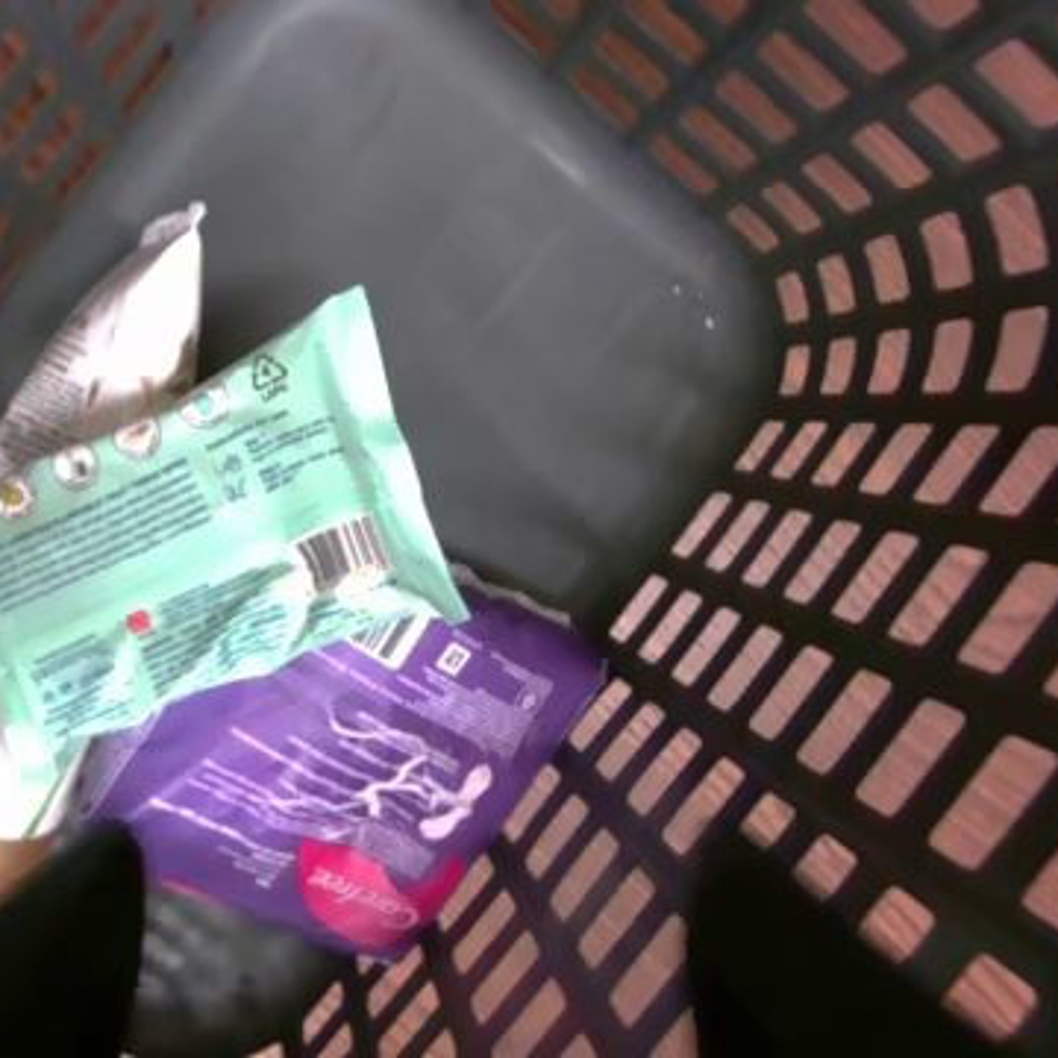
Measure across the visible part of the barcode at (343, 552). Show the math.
True size ≈ 2.0 cm
Endpoints: (307, 566), (381, 539)
Apparent size = √((381 − 307)² + (566 − 539)²) = 79 px
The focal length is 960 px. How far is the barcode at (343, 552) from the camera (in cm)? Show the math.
Depth = focal length × true size ÷ apparent size = 960 × 2.0 ÷ 79 = 24.3 cm
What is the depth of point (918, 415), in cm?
26.4
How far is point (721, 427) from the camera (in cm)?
35.0
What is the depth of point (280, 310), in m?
0.334
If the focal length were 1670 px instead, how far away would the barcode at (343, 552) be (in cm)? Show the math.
Depth = focal length × true size ÷ apparent size = 1670 × 2.0 ÷ 79 = 42.3 cm
